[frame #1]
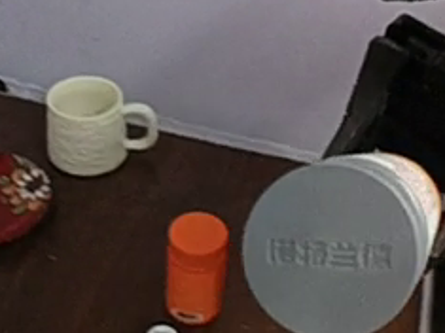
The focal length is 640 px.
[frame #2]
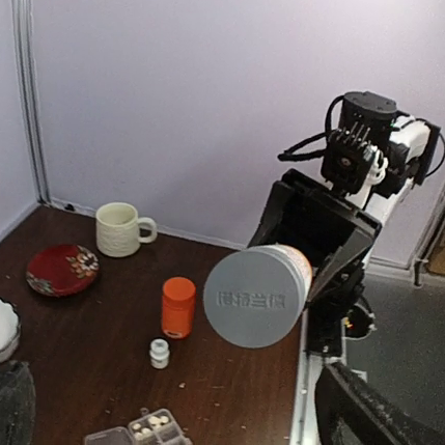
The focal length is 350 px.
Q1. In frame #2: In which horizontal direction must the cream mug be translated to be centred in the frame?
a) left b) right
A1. b

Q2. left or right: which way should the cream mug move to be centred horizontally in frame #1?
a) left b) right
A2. b

